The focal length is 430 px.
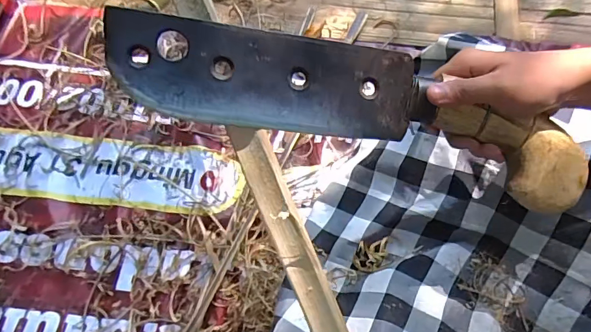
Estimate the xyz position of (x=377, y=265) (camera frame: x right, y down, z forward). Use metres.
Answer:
(0.089, 0.105, 0.450)

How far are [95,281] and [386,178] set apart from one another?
0.398m

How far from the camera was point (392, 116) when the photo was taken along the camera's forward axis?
0.329 metres

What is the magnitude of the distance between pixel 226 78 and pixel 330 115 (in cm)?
7.8

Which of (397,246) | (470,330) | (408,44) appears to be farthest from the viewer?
(408,44)

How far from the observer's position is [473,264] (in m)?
0.429

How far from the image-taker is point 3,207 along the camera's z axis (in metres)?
0.668

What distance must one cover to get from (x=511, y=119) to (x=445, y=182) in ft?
0.426

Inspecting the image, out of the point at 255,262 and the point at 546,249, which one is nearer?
the point at 546,249

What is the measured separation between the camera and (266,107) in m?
0.324

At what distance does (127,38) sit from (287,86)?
10.8cm

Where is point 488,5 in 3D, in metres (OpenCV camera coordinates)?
(0.348, -0.290, 0.733)

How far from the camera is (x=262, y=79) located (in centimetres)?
32.2

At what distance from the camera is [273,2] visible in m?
0.794

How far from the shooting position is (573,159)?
12.74 inches

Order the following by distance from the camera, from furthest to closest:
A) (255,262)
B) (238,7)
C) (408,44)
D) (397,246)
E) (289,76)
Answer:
(238,7)
(408,44)
(255,262)
(397,246)
(289,76)

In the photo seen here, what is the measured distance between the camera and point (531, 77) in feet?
0.950

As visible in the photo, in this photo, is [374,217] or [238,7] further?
[238,7]

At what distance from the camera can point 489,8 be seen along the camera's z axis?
0.729m

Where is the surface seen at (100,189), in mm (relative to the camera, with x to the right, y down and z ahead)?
(-258, 33, 661)

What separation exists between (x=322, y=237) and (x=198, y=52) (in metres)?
0.265

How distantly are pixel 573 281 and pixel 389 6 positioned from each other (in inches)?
22.00
